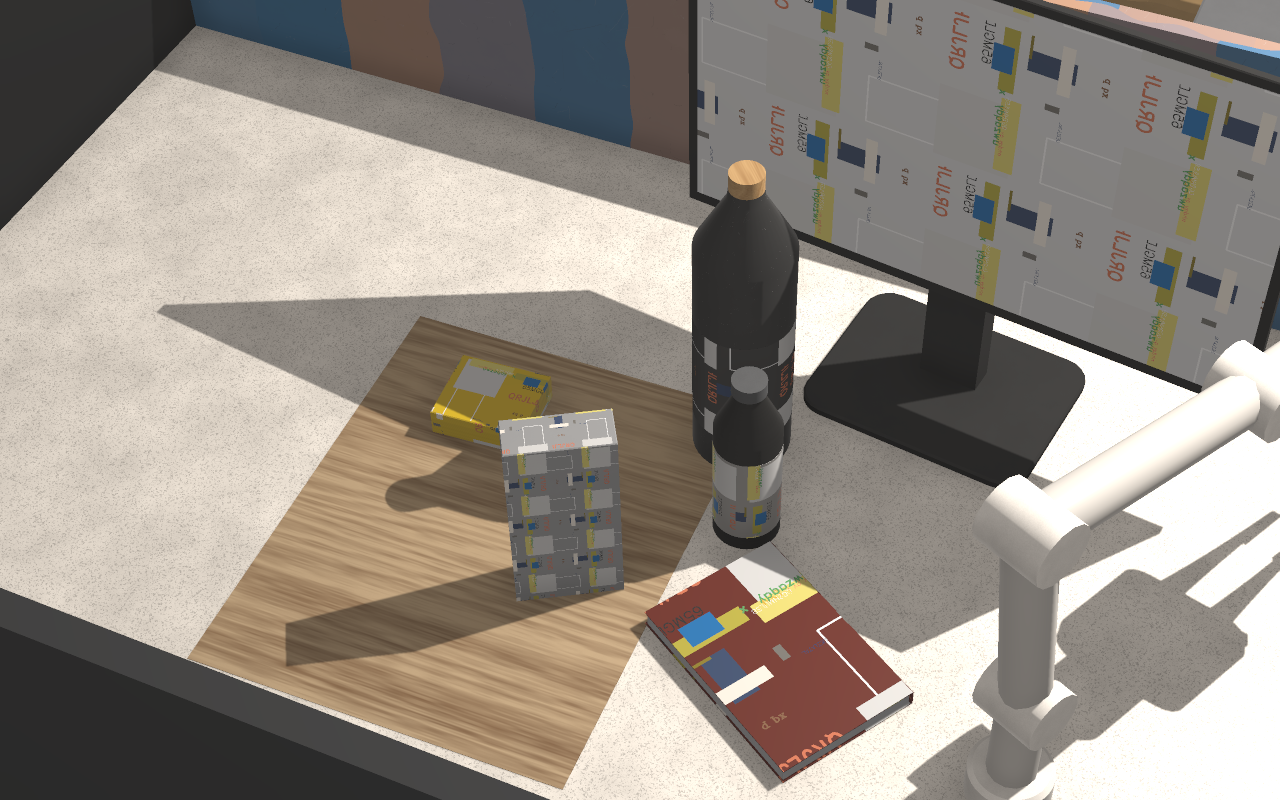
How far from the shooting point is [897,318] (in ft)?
6.555

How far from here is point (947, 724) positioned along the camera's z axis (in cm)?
170.2

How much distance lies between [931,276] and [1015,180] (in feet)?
0.498

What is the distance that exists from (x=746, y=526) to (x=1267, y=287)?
46.6cm

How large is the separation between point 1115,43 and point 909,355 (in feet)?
1.483

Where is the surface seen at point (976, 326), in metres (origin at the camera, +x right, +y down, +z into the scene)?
(0.296, -0.065, 1.878)

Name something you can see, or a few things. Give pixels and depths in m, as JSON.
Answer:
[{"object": "bottle", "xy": [747, 463], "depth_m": 1.745}]

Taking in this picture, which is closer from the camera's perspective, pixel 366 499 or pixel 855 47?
pixel 855 47

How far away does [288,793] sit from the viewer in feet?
3.418

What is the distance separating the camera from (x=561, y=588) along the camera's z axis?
5.865 ft

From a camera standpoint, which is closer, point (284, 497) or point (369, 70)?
point (284, 497)

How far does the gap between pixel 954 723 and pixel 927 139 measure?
0.474 meters

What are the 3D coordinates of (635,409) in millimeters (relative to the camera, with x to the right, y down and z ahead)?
(-4, 9, 1939)

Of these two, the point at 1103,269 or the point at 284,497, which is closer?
the point at 1103,269

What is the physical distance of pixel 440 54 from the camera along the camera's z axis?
7.254 ft

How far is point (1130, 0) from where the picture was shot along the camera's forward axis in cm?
375.0

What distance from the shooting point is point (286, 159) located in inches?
86.08

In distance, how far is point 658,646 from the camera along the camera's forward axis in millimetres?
1760
